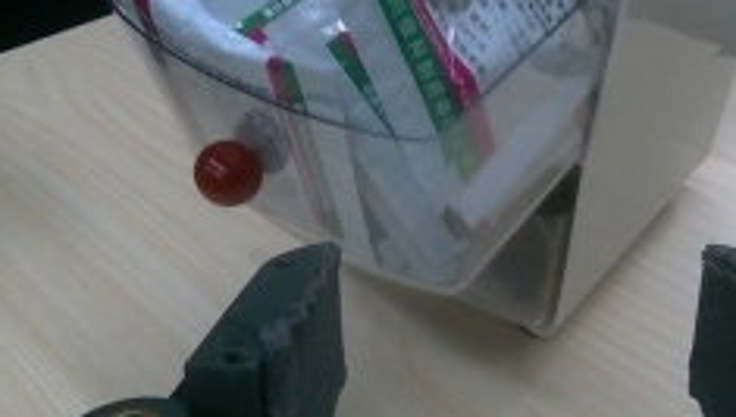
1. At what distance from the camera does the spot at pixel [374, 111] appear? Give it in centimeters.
~15.0 centimeters
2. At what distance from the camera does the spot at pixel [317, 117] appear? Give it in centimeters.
~15.1 centimeters
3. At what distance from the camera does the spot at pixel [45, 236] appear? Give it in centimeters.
~35.5 centimeters
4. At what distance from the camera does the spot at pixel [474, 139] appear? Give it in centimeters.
~15.4 centimeters
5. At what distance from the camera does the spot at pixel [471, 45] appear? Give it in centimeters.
~15.6 centimeters
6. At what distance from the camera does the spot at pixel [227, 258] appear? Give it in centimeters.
~33.3 centimeters
